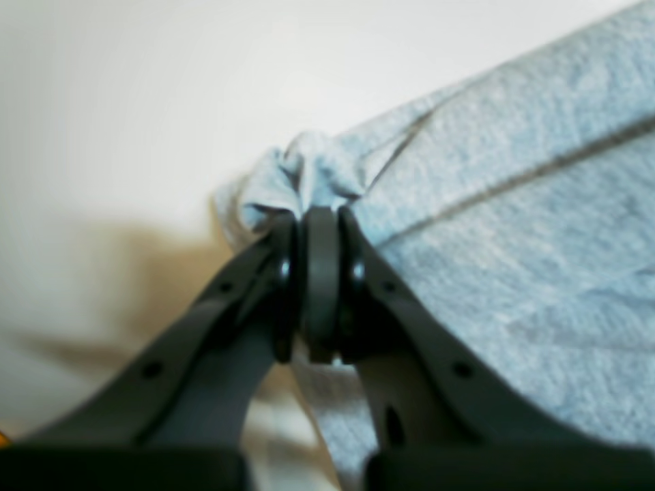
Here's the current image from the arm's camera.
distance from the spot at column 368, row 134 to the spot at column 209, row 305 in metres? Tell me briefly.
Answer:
~0.081m
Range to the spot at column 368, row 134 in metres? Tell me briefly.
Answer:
Approximately 0.127m.
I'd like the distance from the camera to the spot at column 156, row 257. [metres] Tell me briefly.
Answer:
The spot at column 156, row 257 sits about 0.183m away.
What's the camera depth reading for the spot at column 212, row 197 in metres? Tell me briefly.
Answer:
The spot at column 212, row 197 sits about 0.159m away.
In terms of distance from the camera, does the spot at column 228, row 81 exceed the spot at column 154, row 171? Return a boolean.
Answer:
False
